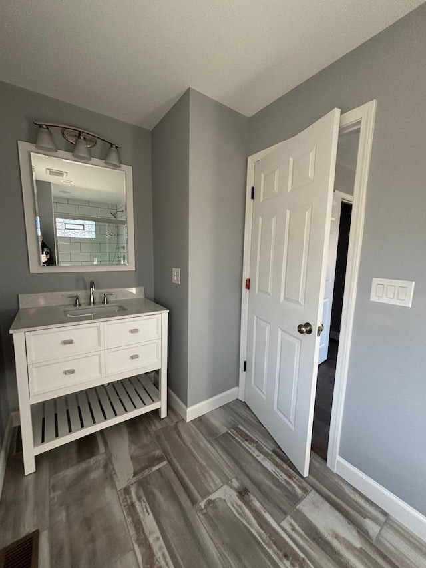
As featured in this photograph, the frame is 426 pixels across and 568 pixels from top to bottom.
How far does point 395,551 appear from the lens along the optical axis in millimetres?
1057

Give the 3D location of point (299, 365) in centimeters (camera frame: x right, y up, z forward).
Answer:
(53, -50, 142)

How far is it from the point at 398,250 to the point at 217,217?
1.13 meters

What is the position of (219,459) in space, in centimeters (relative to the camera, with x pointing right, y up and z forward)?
(4, -113, 149)

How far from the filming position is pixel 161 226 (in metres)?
2.00

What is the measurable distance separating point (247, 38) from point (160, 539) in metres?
2.45

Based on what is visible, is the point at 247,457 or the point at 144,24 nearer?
the point at 144,24

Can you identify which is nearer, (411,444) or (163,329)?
(411,444)

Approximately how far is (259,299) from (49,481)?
1.69 metres

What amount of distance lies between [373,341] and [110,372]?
62.9 inches

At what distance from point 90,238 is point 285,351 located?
171 centimetres

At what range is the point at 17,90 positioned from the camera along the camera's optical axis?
1526mm

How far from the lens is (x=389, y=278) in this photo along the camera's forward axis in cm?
115

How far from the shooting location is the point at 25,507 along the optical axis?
118 centimetres

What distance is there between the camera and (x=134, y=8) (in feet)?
3.40

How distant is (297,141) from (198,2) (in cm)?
77

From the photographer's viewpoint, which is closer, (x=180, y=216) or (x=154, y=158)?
(x=180, y=216)

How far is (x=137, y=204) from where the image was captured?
206 centimetres

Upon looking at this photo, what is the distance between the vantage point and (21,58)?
1.30 metres

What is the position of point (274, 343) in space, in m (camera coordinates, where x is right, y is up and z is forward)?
(0.43, -0.42, 1.64)

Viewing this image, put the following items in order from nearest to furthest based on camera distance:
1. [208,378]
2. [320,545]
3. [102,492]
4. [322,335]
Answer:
[320,545], [102,492], [208,378], [322,335]

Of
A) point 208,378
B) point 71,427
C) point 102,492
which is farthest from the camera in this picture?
point 208,378

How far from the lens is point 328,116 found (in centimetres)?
117
